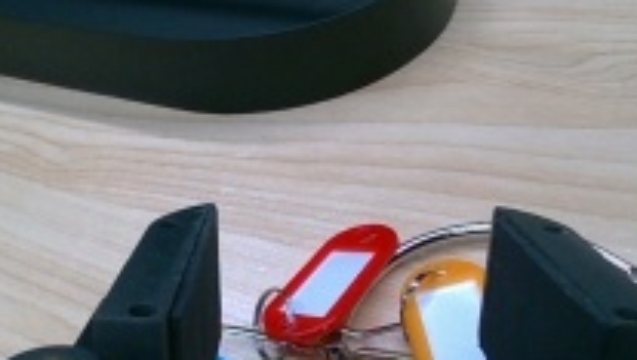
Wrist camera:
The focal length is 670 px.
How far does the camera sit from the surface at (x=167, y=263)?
About 0.085 m
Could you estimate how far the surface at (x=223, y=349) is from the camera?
About 0.164 m
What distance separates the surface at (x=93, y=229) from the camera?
About 0.202 m
